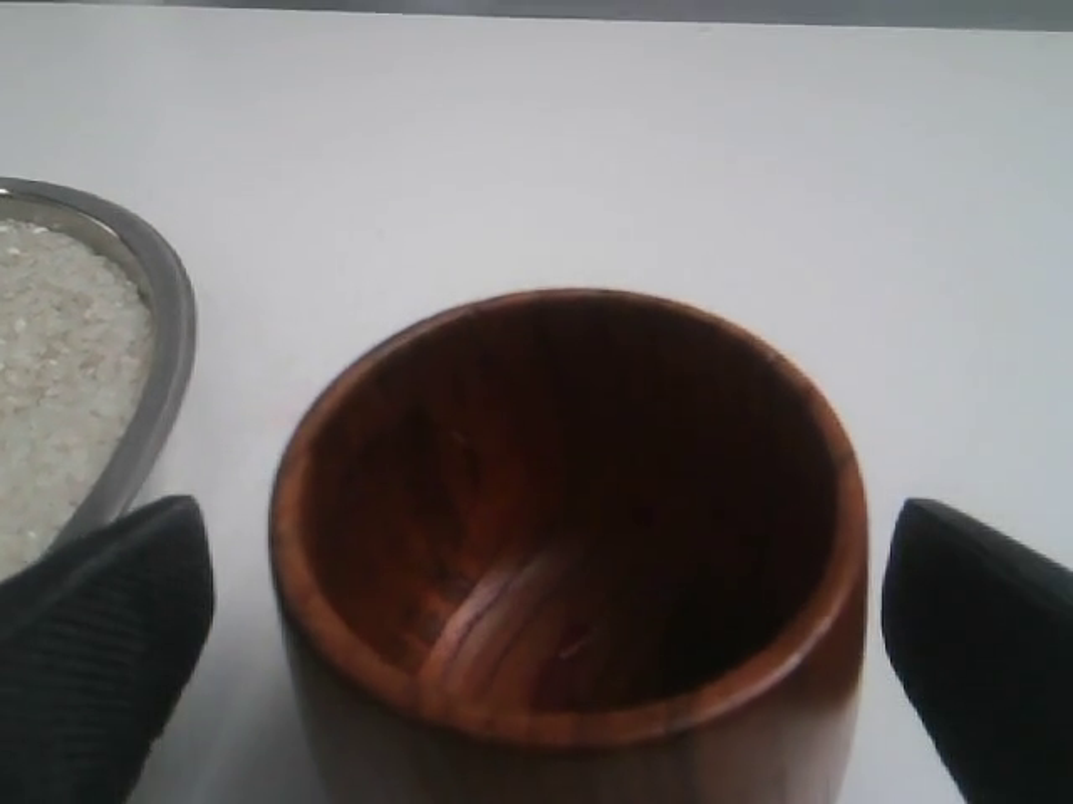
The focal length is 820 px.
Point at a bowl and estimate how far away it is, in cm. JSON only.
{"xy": [76, 213], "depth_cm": 23.3}
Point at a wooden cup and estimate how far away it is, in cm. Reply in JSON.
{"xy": [572, 528], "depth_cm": 14.1}
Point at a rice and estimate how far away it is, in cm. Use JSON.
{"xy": [76, 322], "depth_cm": 20.6}
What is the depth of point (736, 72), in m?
0.377
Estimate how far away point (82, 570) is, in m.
0.081
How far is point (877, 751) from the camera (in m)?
0.147
